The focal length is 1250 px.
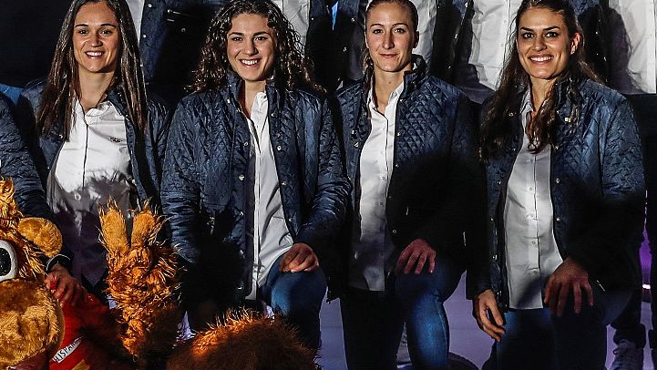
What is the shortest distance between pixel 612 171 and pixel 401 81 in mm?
635

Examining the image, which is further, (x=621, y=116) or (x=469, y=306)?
(x=469, y=306)

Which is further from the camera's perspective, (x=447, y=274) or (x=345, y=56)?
(x=345, y=56)

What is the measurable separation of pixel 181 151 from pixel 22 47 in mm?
875

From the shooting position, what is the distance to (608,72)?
4.00m

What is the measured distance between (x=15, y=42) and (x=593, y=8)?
1.82m

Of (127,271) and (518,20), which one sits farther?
(518,20)

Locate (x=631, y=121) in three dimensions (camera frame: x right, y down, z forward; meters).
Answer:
(0.76, -0.16, 3.27)

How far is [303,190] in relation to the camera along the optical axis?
347 centimetres

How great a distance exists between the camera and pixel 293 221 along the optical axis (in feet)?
11.3

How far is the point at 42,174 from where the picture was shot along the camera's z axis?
11.4 feet

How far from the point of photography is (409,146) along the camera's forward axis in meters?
3.46

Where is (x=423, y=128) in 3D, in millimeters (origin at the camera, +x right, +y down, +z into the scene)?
(257, -154, 3456)

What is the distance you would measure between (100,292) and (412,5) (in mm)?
1207

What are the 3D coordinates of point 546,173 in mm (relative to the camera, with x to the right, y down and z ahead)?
(566, -31, 3342)

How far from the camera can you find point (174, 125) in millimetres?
3441

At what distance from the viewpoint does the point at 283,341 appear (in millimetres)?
2738

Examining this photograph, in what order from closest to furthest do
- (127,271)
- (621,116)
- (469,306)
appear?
(127,271) < (621,116) < (469,306)

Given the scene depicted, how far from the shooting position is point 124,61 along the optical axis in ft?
11.3

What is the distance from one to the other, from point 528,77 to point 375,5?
0.46m

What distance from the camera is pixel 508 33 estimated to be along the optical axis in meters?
3.86

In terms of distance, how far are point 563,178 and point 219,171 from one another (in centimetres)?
91

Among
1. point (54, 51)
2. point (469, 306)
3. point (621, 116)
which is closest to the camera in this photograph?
point (621, 116)
